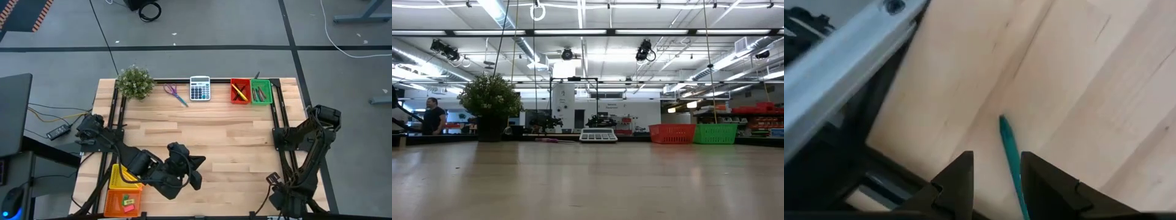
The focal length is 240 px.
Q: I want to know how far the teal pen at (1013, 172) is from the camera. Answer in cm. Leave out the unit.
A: 15.3
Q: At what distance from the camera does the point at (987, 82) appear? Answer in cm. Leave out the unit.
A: 14.3
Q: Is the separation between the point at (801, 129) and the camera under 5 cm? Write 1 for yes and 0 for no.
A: 0
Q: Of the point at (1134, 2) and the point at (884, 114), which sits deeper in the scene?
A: point at (884, 114)
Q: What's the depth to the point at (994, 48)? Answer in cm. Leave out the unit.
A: 13.8
